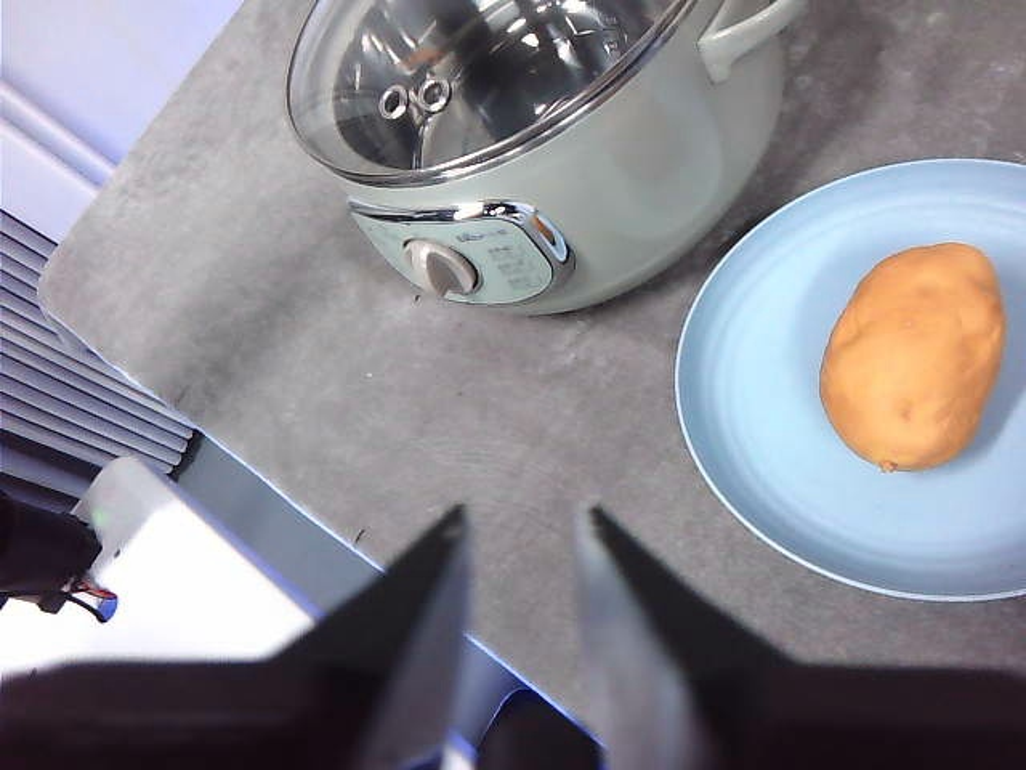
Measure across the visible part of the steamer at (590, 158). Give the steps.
Real size: about 22.4 cm
Endpoints: (311, 158), (760, 158)
Apparent size = 760 - 311 = 449 px
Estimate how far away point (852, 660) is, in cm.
28.7
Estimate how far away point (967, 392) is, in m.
0.27
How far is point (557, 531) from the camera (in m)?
0.37
